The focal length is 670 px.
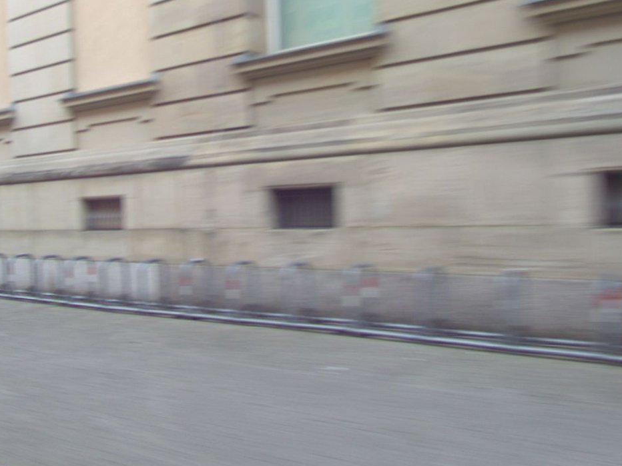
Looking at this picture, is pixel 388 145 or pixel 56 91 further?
pixel 56 91

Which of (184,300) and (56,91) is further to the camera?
(56,91)

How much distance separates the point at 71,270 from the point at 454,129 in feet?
19.3

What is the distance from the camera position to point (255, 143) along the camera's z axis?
8.19 meters

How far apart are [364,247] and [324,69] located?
6.83 ft

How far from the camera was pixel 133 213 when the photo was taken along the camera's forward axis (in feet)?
29.7

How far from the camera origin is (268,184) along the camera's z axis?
7.94 meters

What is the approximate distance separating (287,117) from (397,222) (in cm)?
195

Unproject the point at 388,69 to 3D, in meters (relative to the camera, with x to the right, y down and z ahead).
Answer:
(0.81, -1.73, 7.47)

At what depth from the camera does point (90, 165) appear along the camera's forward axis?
9629 mm

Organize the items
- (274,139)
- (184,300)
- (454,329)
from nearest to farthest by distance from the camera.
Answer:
(454,329), (274,139), (184,300)

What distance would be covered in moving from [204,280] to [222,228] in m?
0.68

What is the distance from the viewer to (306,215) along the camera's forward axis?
26.3 feet

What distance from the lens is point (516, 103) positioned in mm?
6819

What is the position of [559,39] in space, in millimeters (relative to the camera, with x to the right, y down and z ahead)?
(2247, -1747, 6700)

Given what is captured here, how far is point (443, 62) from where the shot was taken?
7.13 metres

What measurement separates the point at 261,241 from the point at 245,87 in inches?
75.1

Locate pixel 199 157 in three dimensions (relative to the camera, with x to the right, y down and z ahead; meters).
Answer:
(-1.44, -0.95, 8.52)

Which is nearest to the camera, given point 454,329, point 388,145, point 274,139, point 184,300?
point 454,329

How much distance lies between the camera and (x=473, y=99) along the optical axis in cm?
704

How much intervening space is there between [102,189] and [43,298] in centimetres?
198

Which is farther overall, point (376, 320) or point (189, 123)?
point (189, 123)

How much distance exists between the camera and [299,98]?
26.5 ft
